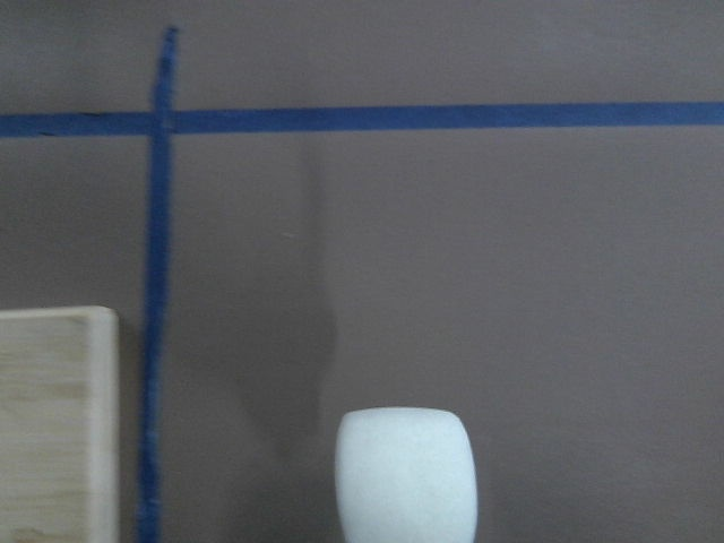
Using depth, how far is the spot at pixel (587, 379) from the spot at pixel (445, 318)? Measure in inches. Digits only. 2.7
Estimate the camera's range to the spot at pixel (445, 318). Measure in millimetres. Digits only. 226
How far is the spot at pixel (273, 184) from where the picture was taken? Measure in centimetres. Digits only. 22.2
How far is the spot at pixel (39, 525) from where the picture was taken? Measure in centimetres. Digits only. 21.1
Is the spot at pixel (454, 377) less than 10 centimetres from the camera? No.
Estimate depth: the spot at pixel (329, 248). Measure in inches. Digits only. 8.8
